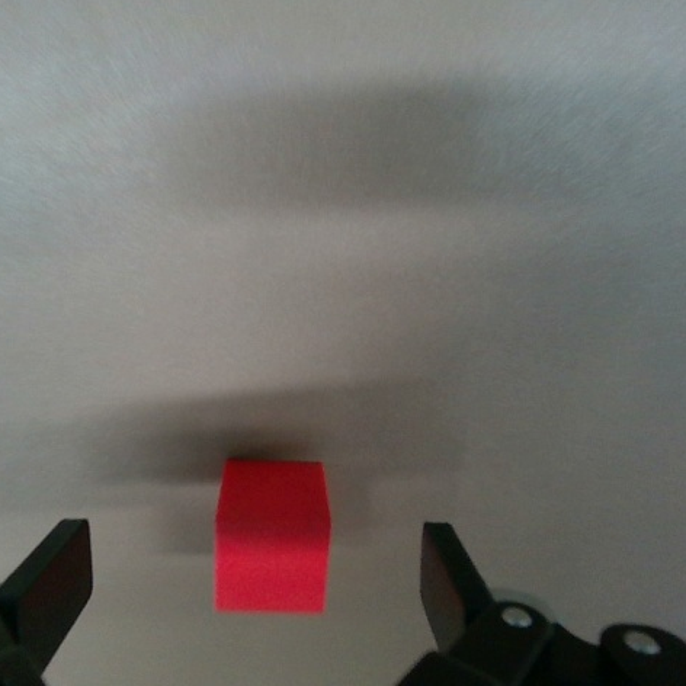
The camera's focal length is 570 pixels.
Input: Where does the red cube at (273, 510) sit laterally compared with the fingertips in centimetres?
Output: right: 0.6 cm
